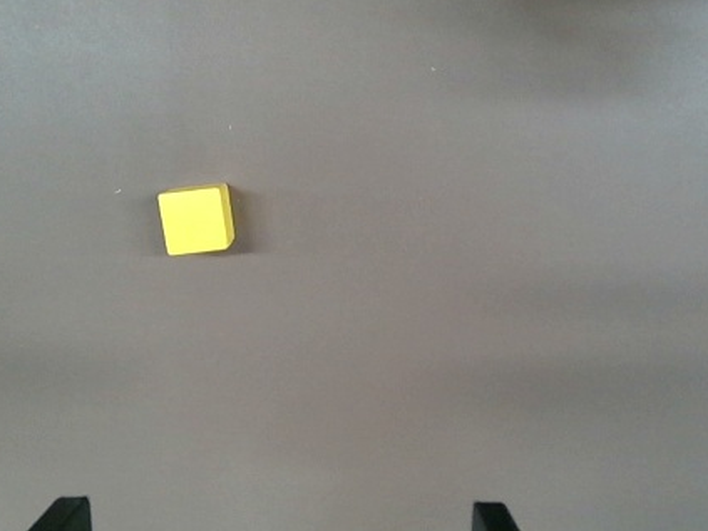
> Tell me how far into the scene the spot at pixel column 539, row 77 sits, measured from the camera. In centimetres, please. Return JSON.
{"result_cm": 54.1}
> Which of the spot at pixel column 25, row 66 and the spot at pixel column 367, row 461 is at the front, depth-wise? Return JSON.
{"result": "spot at pixel column 25, row 66"}
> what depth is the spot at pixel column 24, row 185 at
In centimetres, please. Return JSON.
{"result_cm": 54.8}
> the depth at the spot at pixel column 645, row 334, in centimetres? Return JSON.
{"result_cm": 58.9}
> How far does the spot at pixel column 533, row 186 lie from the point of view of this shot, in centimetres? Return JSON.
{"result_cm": 55.9}
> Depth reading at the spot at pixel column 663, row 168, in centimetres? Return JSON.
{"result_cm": 55.8}
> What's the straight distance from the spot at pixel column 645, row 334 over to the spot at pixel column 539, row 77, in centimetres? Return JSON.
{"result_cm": 24.7}
